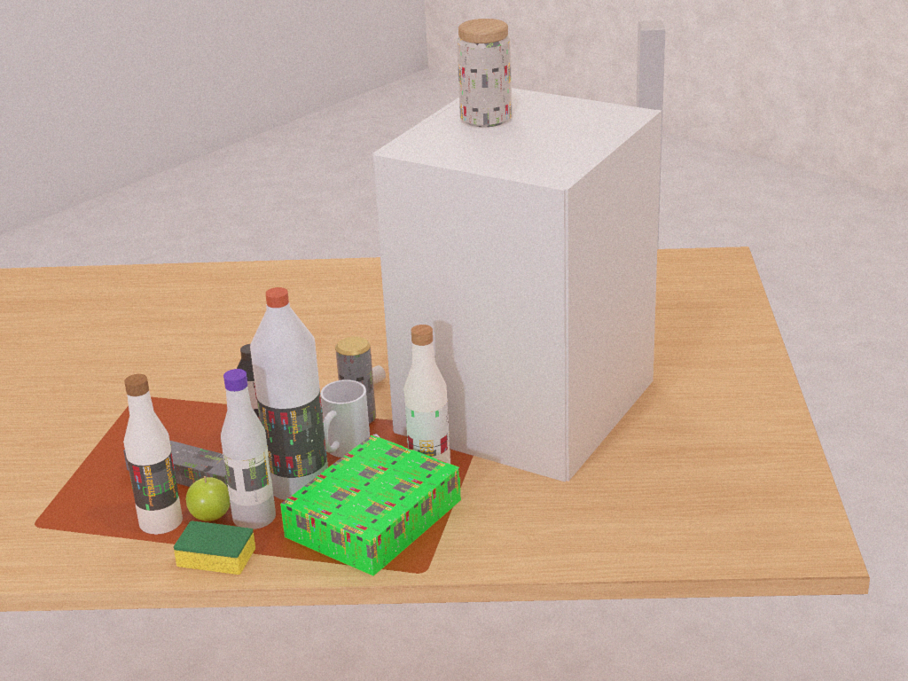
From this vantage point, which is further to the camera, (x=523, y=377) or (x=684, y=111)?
(x=684, y=111)

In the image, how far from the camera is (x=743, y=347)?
234.6 cm

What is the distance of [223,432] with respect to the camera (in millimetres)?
1916

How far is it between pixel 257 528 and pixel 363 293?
2.287 feet

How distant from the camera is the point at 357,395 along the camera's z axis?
6.980 ft

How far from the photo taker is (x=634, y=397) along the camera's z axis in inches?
86.87

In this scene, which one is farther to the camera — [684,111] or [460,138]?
[684,111]

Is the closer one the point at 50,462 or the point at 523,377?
the point at 523,377

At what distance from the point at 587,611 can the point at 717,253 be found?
0.790 meters

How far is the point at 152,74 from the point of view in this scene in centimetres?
486.3

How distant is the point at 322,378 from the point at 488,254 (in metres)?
0.504

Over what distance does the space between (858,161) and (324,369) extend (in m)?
2.843

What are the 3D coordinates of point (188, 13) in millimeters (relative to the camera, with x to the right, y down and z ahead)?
(-910, -1119, 4895)

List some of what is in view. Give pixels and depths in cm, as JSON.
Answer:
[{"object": "sponge", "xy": [215, 547], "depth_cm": 188.3}, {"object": "box", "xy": [371, 504], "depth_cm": 191.4}]

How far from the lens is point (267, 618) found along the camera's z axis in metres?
2.931

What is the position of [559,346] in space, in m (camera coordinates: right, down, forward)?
(0.142, 0.008, 1.932)

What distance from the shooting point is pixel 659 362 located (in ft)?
7.598

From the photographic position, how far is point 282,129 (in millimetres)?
5328
